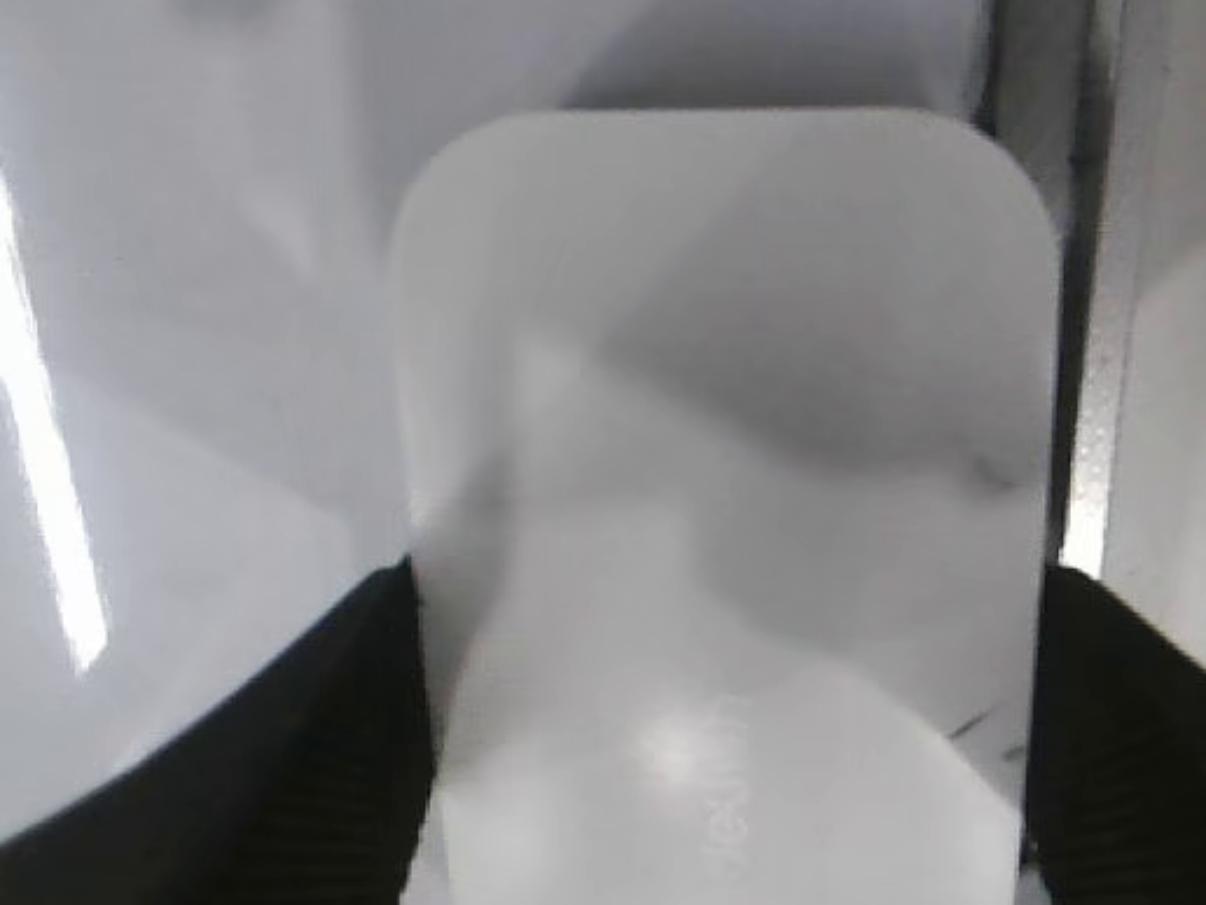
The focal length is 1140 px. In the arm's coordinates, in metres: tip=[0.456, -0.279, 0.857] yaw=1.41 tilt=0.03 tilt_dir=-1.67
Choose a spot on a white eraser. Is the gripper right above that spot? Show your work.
White eraser: pixel (730, 471)
Spot straight below the gripper: (723, 641)
Offset right in the image ≈ 0.000 m
Offset up in the image ≈ 0.023 m
Image right, in the arm's axes = (cos(yaw), sin(yaw)) = (cos(1.41), sin(1.41)) = (0.160, 0.987)
Image up, in the arm's axes = (-sin(yaw), cos(yaw)) = (-0.987, 0.160)
Move = offset right * image right + offset up * image up = 0.000 * (0.160, 0.987) + 0.023 * (-0.987, 0.160) = (-0.023, 0.004) m
Goal = tip + move = (0.456, -0.279) + (-0.023, 0.004) = (0.433, -0.275) m
Length of the move = sqrt((-0.023)^2 + 0.004^2) = 0.023 m
Lined up (within 0.02 m)? 0.023 >= 0.02, so no
